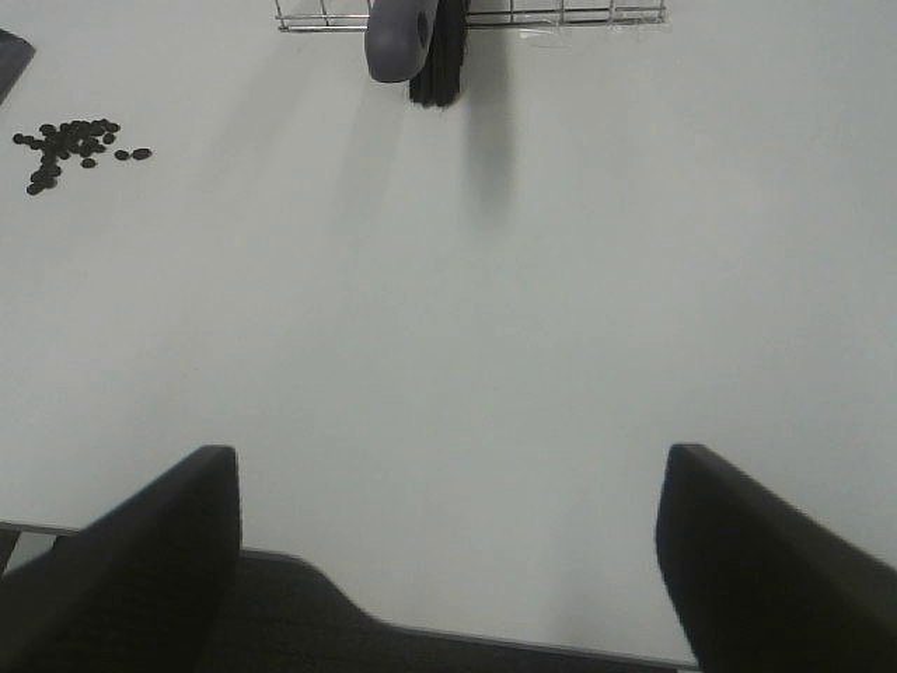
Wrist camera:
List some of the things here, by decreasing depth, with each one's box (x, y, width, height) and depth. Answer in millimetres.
1. black brush: [409, 0, 61, 108]; 496 mm
2. gray handle tool: [364, 0, 75, 83]; 335 mm

